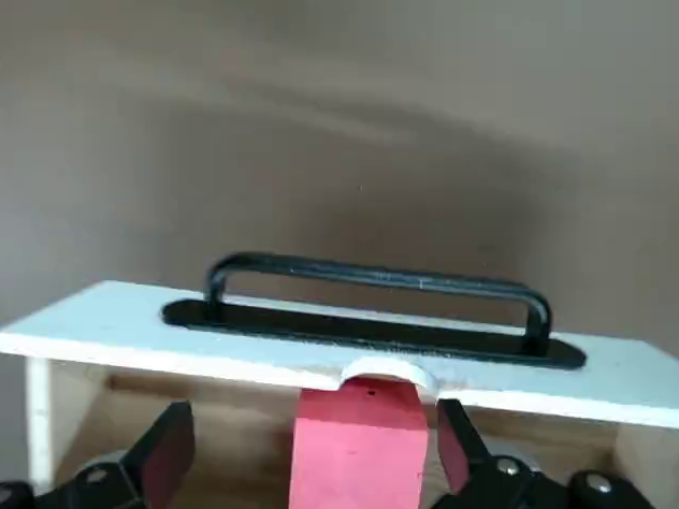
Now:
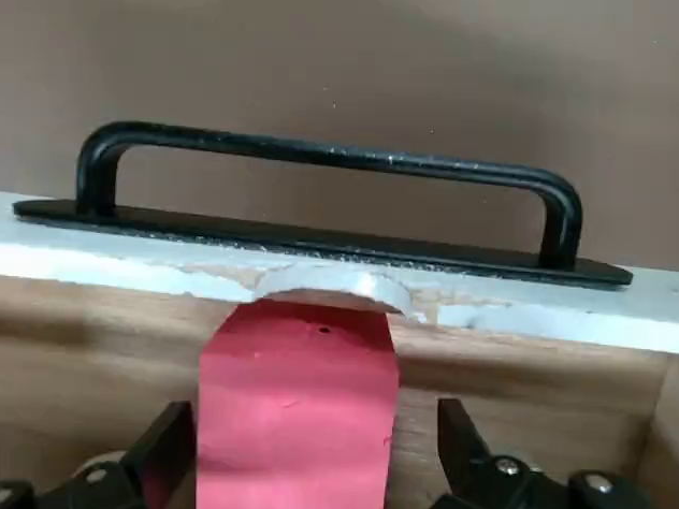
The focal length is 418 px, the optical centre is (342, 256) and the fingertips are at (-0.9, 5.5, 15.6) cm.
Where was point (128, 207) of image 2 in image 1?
[235, 306]
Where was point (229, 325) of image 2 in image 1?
[310, 394]
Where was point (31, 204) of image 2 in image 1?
[173, 309]
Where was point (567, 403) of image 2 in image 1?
[548, 441]
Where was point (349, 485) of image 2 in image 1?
[392, 507]
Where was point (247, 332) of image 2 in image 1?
[321, 397]
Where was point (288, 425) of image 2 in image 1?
[351, 466]
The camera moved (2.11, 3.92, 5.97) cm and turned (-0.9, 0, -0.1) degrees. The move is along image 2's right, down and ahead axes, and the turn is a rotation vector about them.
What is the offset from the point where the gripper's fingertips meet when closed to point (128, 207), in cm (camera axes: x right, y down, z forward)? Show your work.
Match in image 1: (235, 306)
Lens distortion: small
With the camera's turn undone = (235, 306) rotated by (0.9, 0, 0.1) degrees = (235, 299)
Shift in x = 235 - 128 = 107 px
Pixels from centre = 235 - 342 = -107 px
Depth = (focal length * move right - pixels from centre * move ahead) / shift = (418 * 2.11 - (-107) * 5.97) / 107 = (881.98 - (-638.79)) / 107 = 1520.77 / 107 = 14.2 cm
Right of the camera = (x - centre x) * depth / focal length = (128 - 342) * 14.2 / 418 = -7.3 cm
Down from the camera = (y - centre y) * depth / focal length = (207 - 256) * 14.2 / 418 = -1.7 cm
From the fingertips = (right, down, depth) - fingertips = (-7.3, -1.7, 14.2) - (-0.9, 5.5, 15.6) = (-6.4, -7.2, -1.4) cm
Between the fingers? no
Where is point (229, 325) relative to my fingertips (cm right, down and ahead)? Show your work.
Match in image 1: (310, 394)
Lens distortion: small
With the camera's turn undone = (310, 394) rotated by (0.9, 0, 0.1) degrees = (310, 387)
Shift in x = 310 - 229 = 81 px
Pixels from centre = 310 - 342 = -32 px
Depth = (focal length * move right - pixels from centre * move ahead) / shift = (418 * 2.11 - (-32) * 5.97) / 81 = (881.98 - (-191.04)) / 81 = 1073.02 / 81 = 13.2 cm
Right of the camera = (x - centre x) * depth / focal length = (229 - 342) * 13.2 / 418 = -3.6 cm
Down from the camera = (y - centre y) * depth / focal length = (325 - 256) * 13.2 / 418 = 2.2 cm
From the fingertips = (right, down, depth) - fingertips = (-3.6, 2.2, 13.2) - (-0.9, 5.5, 15.6) = (-2.7, -3.3, -2.4) cm
Between the fingers? no
